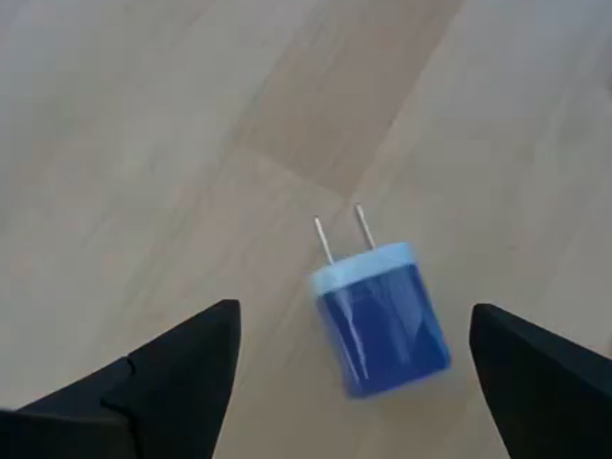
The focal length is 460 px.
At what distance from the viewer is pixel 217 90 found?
167mm

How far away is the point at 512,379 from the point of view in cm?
8.5

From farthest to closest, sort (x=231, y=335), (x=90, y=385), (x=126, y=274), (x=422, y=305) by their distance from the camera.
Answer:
(x=126, y=274) > (x=422, y=305) > (x=231, y=335) > (x=90, y=385)

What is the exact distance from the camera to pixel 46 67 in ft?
0.555

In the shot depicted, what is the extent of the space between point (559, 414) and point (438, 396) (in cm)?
7.1

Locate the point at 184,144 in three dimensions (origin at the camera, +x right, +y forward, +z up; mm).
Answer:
(-42, 161, 29)

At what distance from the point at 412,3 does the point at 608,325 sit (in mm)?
135

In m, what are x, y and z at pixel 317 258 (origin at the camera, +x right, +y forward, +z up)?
(0.004, 0.151, -0.010)

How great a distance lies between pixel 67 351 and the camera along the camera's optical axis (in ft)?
0.464

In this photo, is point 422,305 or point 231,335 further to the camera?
point 422,305

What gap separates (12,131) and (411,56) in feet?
0.477

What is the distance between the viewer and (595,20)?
178 mm

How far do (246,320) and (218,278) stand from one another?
0.053 ft

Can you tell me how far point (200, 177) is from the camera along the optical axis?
0.518 feet

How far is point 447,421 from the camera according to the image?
0.450 ft

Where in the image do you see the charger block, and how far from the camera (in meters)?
(381, 322), 0.118 meters

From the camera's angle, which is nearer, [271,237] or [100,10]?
[271,237]

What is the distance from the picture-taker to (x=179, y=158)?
6.29 inches
